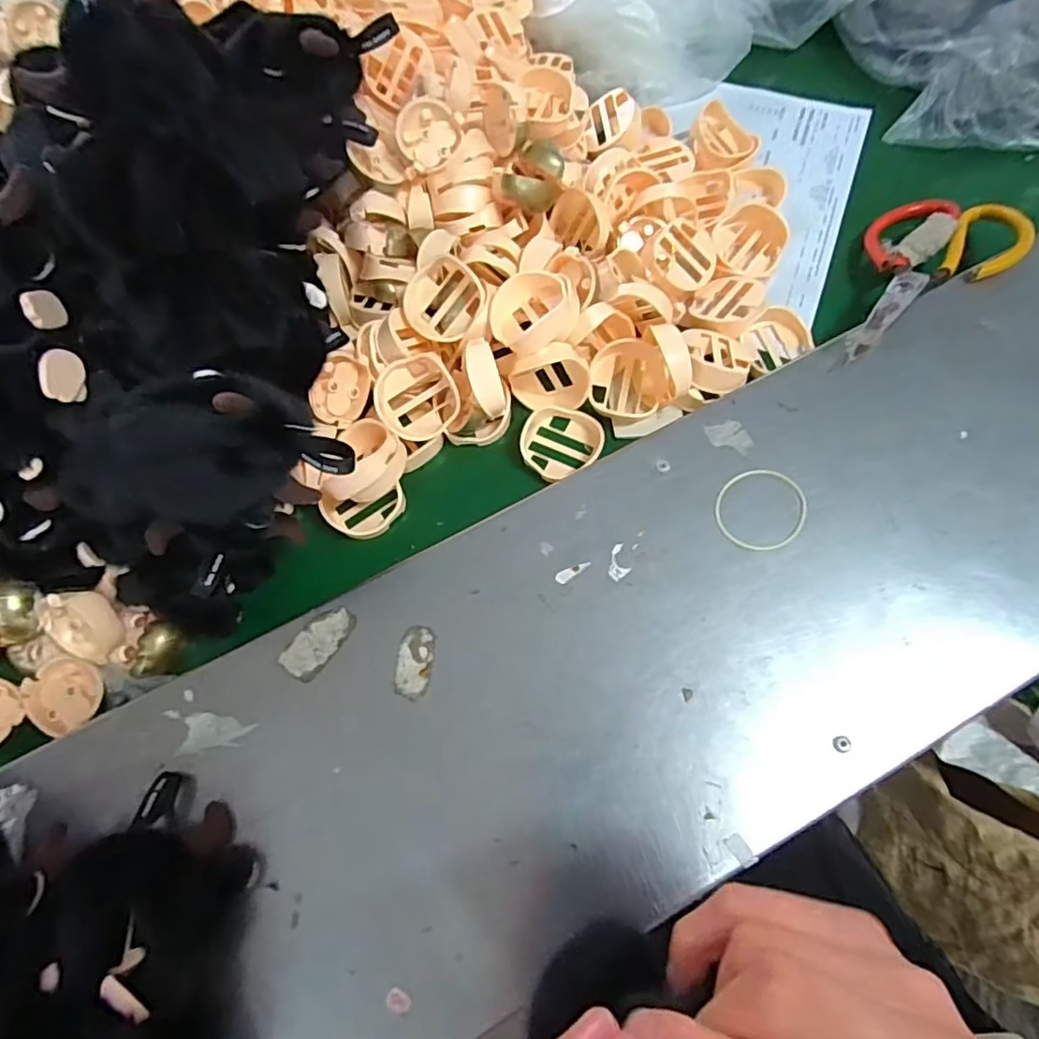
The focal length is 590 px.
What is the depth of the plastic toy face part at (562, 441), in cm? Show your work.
Edges: (519, 444), (604, 444)
Real size ≈ 6.1 cm
Apparent size = 604 − 519 = 85 px
Distance = focal length × real size ÷ apparent size = 590 × 6.1 ÷ 85 = 42.3 cm
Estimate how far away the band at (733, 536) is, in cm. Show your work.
Edges: (712, 510), (808, 510)
Real size ≈ 6.1 cm
Apparent size = 808 − 712 = 96 px
Distance = focal length × real size ÷ apparent size = 590 × 6.1 ÷ 96 = 37.5 cm
